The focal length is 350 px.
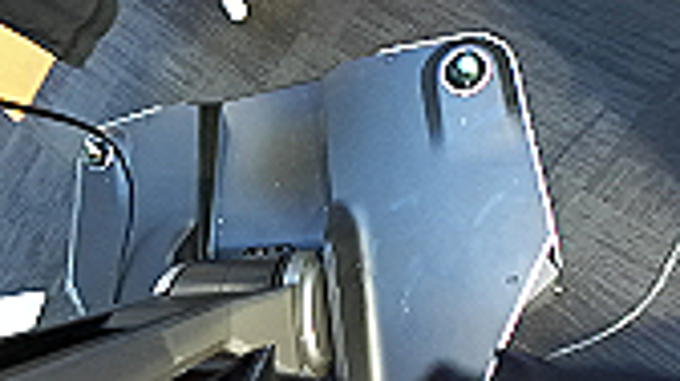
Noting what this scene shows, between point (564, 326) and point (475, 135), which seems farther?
point (564, 326)

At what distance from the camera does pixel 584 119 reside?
601 millimetres

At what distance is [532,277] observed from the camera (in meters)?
0.359

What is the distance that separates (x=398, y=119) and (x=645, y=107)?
46.1 cm

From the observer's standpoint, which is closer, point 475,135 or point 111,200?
point 475,135

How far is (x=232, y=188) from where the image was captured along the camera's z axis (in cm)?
52.4

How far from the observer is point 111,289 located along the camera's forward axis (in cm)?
52.8

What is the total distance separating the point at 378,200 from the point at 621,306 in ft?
1.536

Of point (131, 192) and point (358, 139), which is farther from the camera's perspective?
point (131, 192)

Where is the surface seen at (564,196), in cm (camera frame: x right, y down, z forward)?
(39.8, 0.5, 59.7)

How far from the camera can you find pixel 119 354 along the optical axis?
0.561 feet

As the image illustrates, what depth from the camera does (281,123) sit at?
21.02 inches

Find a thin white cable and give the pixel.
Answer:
(629,318)

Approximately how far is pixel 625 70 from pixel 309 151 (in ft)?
1.834

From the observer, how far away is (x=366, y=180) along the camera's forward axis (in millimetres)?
433

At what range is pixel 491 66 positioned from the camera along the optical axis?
407mm

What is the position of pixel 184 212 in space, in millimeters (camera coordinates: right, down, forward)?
(-204, 27, 493)

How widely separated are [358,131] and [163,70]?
0.701m
